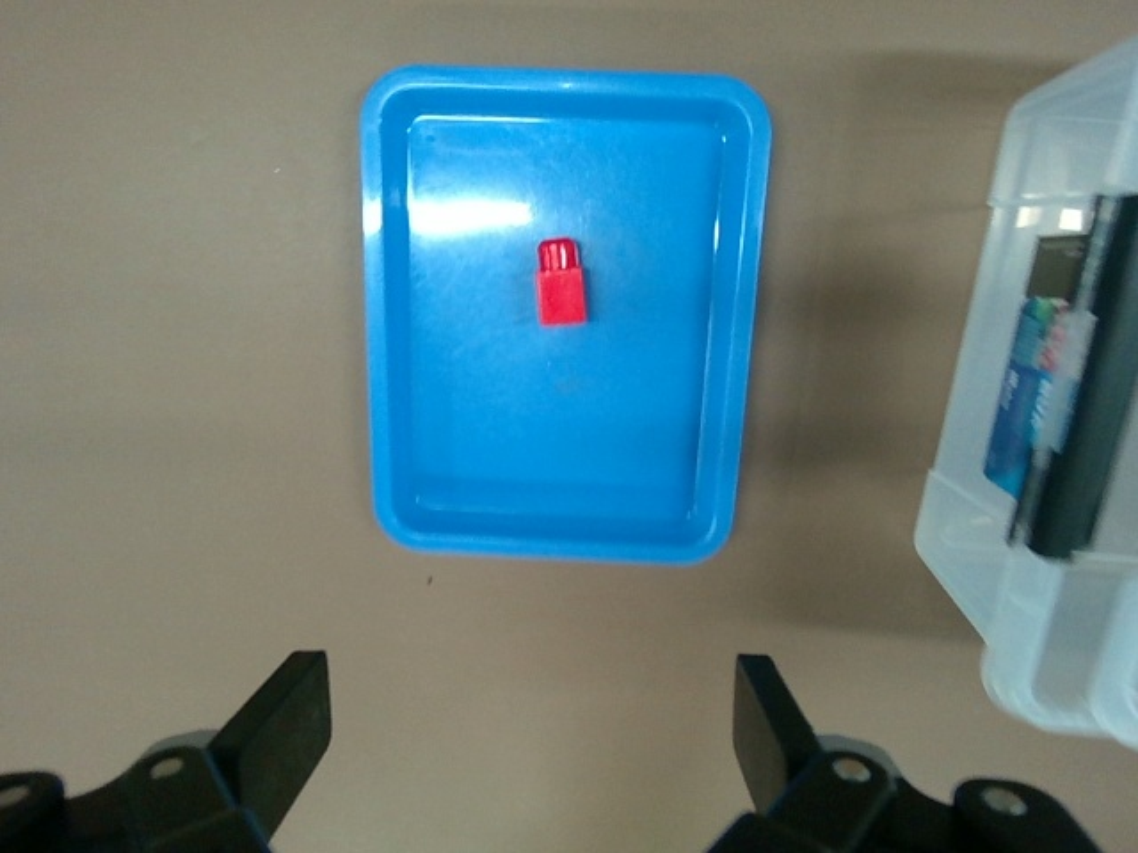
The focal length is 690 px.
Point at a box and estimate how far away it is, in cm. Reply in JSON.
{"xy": [1049, 587], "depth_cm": 35.3}
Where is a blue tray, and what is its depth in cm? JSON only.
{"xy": [395, 356], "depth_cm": 49.0}
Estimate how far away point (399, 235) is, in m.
0.47
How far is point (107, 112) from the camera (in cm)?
46.8
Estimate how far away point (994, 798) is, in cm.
9.5
